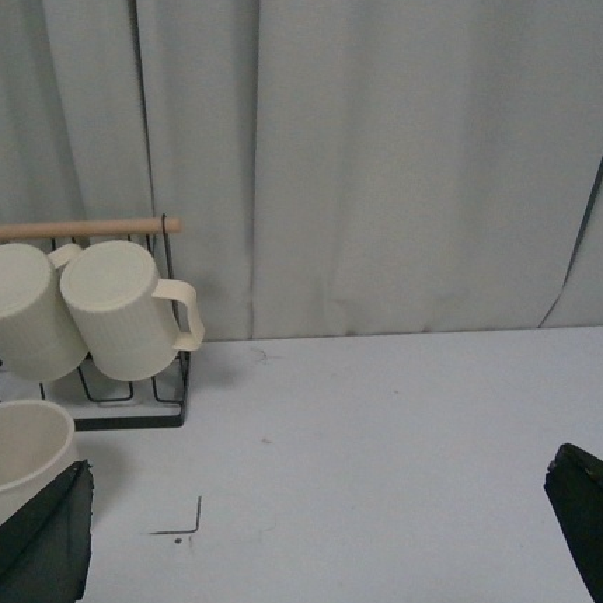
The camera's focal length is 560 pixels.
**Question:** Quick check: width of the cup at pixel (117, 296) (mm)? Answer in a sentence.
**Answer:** It measures about 88 millimeters.

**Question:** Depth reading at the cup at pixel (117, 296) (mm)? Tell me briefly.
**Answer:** Looks like 419 millimeters.

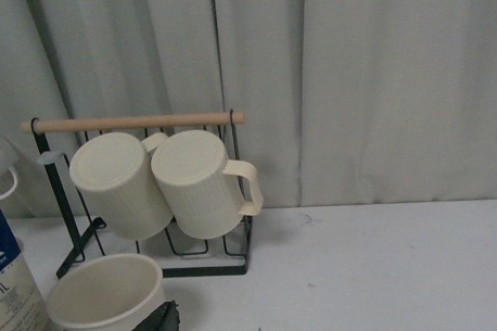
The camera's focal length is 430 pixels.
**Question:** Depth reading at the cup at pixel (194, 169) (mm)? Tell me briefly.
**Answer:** Looks like 420 millimeters.

